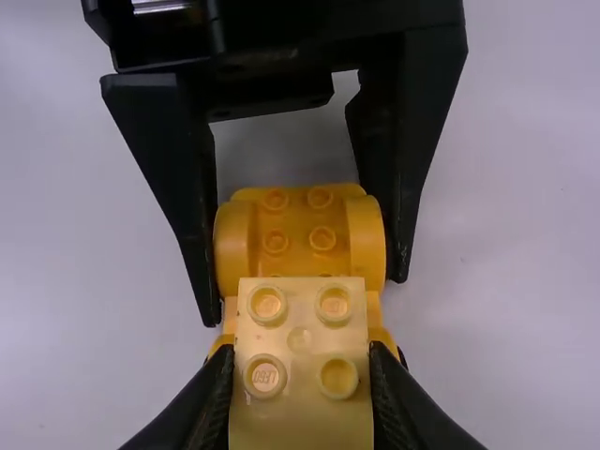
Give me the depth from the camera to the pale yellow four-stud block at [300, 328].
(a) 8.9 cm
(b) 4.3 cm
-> a
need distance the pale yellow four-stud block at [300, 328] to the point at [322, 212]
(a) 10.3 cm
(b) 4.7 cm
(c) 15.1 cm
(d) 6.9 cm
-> b
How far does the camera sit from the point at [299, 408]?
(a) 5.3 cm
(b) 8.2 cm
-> b
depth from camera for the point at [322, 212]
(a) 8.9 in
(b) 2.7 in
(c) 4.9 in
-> c
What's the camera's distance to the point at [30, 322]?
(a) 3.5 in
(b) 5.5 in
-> b
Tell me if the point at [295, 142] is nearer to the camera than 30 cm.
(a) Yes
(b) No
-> a
